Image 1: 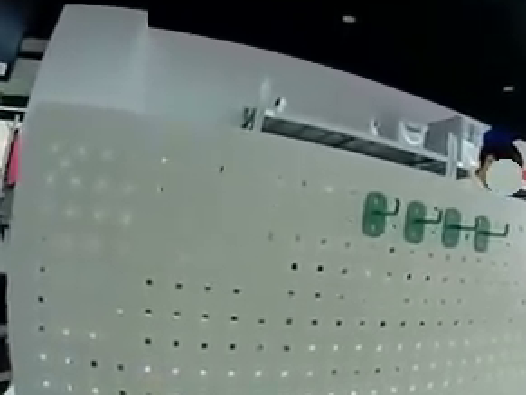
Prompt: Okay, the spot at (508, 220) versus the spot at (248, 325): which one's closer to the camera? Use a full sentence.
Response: The spot at (508, 220) and the spot at (248, 325) differ in depth, and the closer of them is the spot at (248, 325).

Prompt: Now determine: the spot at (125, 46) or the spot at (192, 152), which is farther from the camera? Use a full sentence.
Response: Of the spot at (125, 46) and the spot at (192, 152), the one with the larger depth is the spot at (125, 46).

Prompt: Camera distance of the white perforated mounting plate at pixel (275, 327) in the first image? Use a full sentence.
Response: The picture puts the white perforated mounting plate at pixel (275, 327) in the first image at a depth of 13.3 inches.

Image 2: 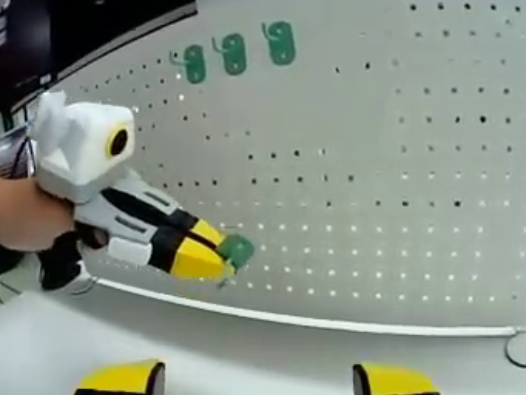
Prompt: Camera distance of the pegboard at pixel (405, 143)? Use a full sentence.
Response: The depth at the pegboard at pixel (405, 143) is 10.8 inches.

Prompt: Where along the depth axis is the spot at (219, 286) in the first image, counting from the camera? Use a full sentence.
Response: The spot at (219, 286) in the first image is at a depth of 13.0 inches.

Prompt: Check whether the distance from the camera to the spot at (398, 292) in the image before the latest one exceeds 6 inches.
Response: Yes.

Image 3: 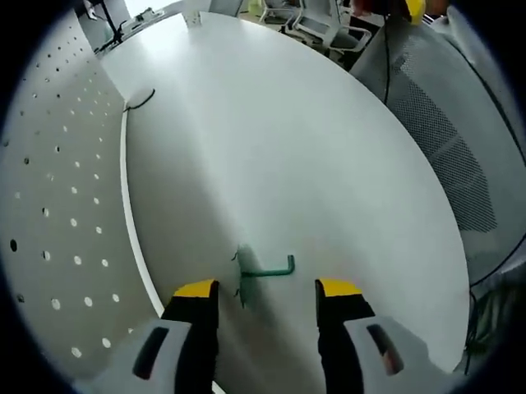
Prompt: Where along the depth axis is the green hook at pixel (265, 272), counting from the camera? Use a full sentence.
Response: The green hook at pixel (265, 272) is at a depth of 4.9 inches.

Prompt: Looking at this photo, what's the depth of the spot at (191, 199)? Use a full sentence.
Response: The range from the camera to the spot at (191, 199) is 5.6 inches.

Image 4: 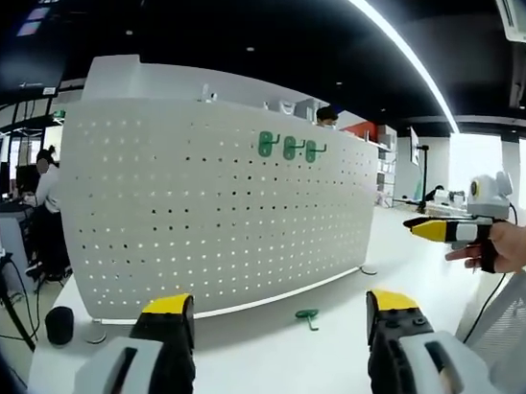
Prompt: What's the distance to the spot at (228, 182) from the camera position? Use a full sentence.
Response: Measured from the camera, the spot at (228, 182) is 12.6 inches away.

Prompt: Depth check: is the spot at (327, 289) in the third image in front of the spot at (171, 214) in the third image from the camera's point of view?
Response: Yes.

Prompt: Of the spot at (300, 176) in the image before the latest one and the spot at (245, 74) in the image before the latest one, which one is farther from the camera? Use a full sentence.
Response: Seen from the camera, of the spot at (245, 74) in the image before the latest one and the spot at (300, 176) in the image before the latest one the further one is the spot at (245, 74) in the image before the latest one.

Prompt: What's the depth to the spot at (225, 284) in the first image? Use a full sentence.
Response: The distance from the camera to the spot at (225, 284) in the first image is 13.0 inches.

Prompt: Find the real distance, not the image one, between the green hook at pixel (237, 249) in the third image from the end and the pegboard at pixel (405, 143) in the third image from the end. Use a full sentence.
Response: The distance of the green hook at pixel (237, 249) in the third image from the end from the pegboard at pixel (405, 143) in the third image from the end is about 6.9 inches.

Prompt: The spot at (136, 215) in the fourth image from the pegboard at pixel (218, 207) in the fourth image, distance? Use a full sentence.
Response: Between the spot at (136, 215) in the fourth image and the pegboard at pixel (218, 207) in the fourth image, the distance is 5.2 inches.

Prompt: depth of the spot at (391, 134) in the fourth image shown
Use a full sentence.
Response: The spot at (391, 134) in the fourth image shown lies at roughly 153.8 inches from the camera.

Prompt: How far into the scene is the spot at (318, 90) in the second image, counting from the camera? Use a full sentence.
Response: Seen from the camera, the spot at (318, 90) in the second image lies at a depth of 11.5 inches.

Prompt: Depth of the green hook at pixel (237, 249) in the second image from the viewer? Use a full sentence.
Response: The green hook at pixel (237, 249) in the second image sits 9.7 inches from the camera.

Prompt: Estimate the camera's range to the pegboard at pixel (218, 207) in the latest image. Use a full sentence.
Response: The distance between the lens and the pegboard at pixel (218, 207) in the latest image is 12.5 inches.

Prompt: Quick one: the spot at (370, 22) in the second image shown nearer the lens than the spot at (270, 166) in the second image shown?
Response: Yes.

